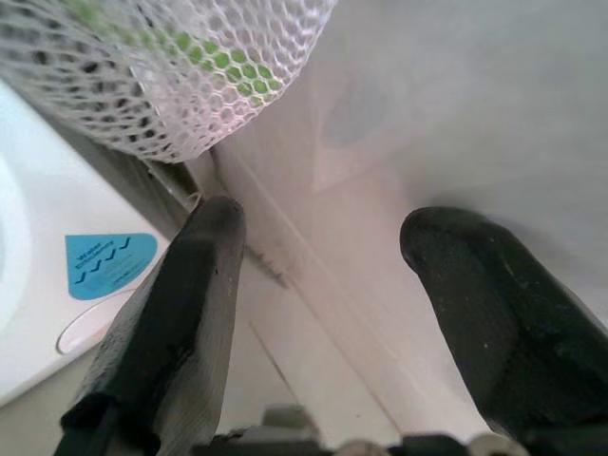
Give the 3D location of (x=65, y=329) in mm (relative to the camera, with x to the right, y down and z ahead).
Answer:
(-256, 119, 411)

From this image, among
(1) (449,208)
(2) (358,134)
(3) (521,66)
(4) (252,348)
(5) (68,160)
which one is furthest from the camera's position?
(4) (252,348)

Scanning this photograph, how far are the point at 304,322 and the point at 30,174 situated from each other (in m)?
0.391

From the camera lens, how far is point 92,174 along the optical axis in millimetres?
313

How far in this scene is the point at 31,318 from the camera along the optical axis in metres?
0.370

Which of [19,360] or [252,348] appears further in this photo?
[252,348]

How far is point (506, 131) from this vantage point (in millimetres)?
75

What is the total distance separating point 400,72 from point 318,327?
1.630 feet

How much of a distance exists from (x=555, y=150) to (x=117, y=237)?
376 mm

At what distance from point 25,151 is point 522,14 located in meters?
0.302

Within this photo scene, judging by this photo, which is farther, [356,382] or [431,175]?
[356,382]

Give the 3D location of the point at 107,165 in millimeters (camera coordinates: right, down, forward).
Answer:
(-172, -48, 339)

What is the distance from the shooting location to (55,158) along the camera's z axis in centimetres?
28.1

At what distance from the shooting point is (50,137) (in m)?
0.272

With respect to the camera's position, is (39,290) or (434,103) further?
(39,290)

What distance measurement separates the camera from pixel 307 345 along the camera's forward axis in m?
0.542

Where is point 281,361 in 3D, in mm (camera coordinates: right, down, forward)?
(-29, 200, 538)

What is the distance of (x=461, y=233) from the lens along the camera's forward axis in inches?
2.90

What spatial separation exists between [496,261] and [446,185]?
0.112 feet

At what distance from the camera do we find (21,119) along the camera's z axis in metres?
0.252

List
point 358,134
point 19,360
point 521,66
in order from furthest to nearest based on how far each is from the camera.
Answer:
1. point 19,360
2. point 358,134
3. point 521,66

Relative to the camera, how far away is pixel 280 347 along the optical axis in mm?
547

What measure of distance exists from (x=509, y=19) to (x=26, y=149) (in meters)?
0.299
